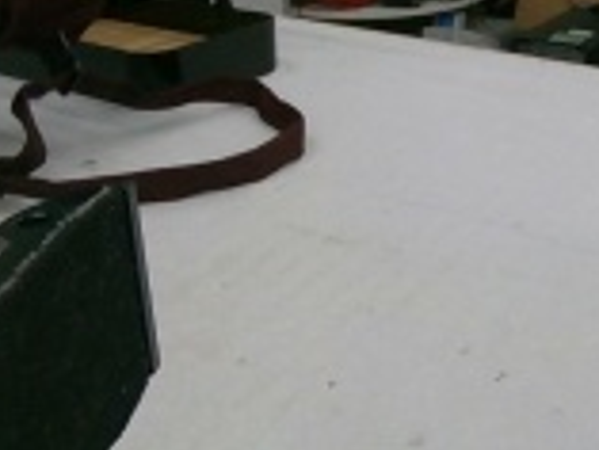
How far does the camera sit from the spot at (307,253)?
28.8 centimetres
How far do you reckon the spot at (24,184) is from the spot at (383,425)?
19.4 centimetres
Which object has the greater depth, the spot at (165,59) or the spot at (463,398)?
the spot at (165,59)
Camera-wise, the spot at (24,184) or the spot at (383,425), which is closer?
the spot at (383,425)
